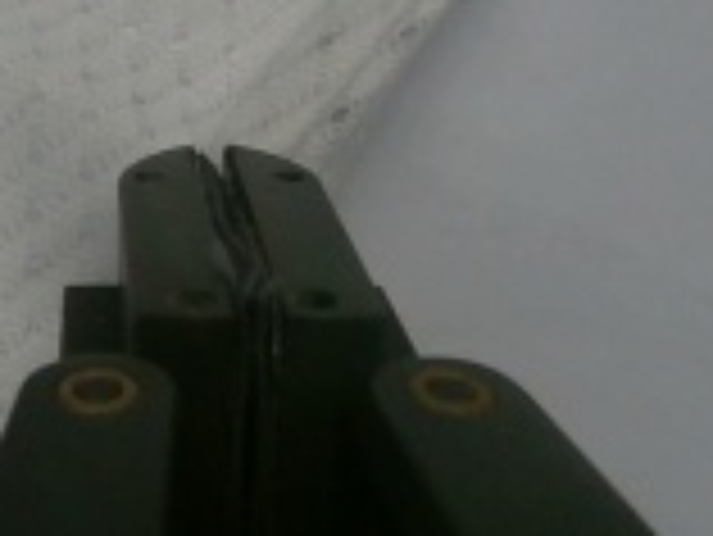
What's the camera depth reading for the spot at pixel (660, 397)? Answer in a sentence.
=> From the viewpoint of this photo, the spot at pixel (660, 397) is 145 millimetres away.
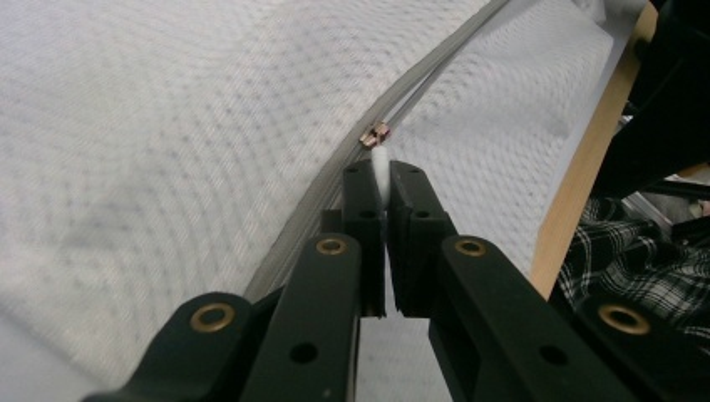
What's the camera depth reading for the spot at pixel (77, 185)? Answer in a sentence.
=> From the viewpoint of this photo, the spot at pixel (77, 185) is 121 millimetres away.
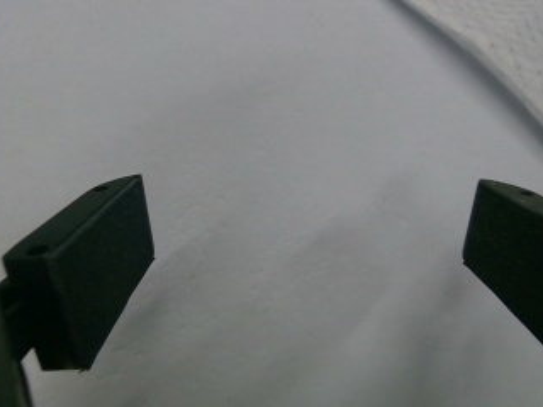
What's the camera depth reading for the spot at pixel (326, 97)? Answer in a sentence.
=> From the viewpoint of this photo, the spot at pixel (326, 97) is 148 millimetres away.
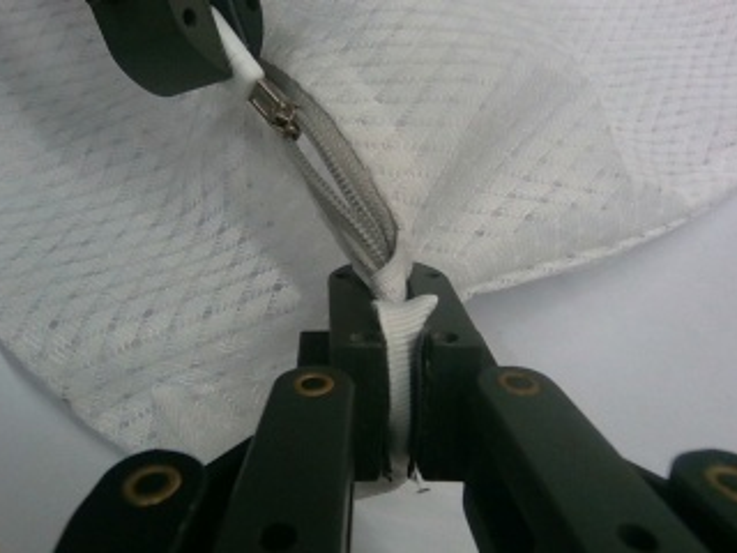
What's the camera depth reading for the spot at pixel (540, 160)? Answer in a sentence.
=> From the viewpoint of this photo, the spot at pixel (540, 160) is 163 millimetres away.
